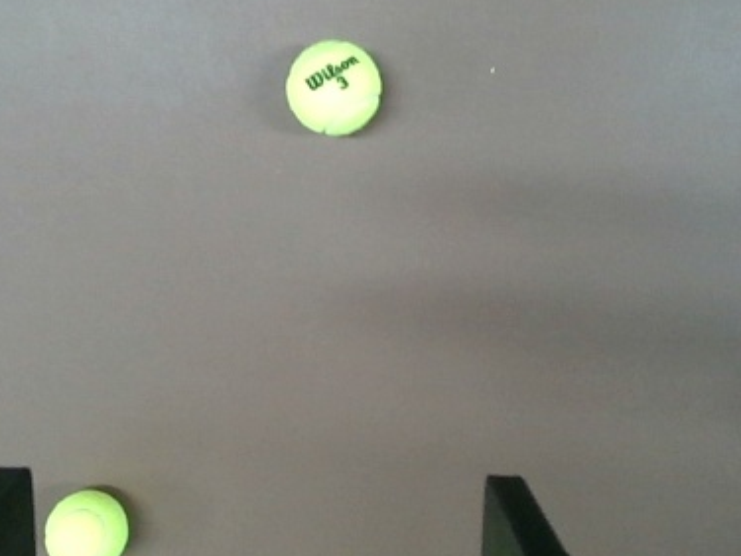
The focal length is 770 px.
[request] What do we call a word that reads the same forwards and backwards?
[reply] It is called a palindrome.
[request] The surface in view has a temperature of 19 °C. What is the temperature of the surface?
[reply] 19 °C
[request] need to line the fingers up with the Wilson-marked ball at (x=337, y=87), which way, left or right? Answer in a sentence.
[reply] Compared with the jaws, the Wilson-marked ball at (x=337, y=87) is off to the right.
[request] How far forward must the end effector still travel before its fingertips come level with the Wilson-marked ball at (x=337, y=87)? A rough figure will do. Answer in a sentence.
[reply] Looking down the gripper's axis, the fingertips are behind the Wilson-marked ball at (x=337, y=87) by 15 inches.
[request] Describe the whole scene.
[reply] Two yellow-green tennis balls rest on a plain greyish surface, one near the top and one at the lower left. Two dark gripper fingers reach in from the bottom of the view.
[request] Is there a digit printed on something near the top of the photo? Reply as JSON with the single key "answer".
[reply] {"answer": "yes"}
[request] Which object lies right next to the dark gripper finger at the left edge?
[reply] A yellow-green tennis ball
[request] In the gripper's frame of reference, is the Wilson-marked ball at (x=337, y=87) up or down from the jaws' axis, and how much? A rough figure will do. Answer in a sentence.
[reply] In end-effector coordinates, the vertical delta from the gripper's pointing axis to the Wilson-marked ball at (x=337, y=87) is 5 inches up.
